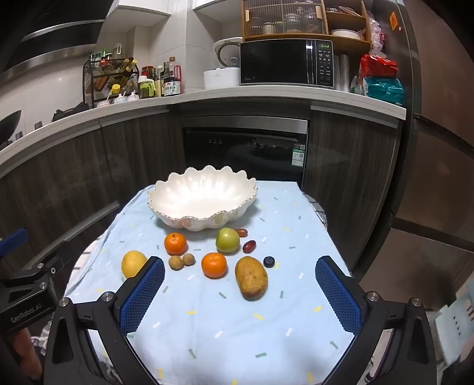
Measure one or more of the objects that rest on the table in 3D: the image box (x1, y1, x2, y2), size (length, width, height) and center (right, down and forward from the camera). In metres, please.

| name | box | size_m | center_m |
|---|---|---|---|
| brown potato | [235, 256, 268, 300] | [0.065, 0.044, 0.031] | [0.023, 0.138, 0.263] |
| small brown longan | [169, 256, 184, 270] | [0.025, 0.017, 0.018] | [-0.112, 0.129, 0.302] |

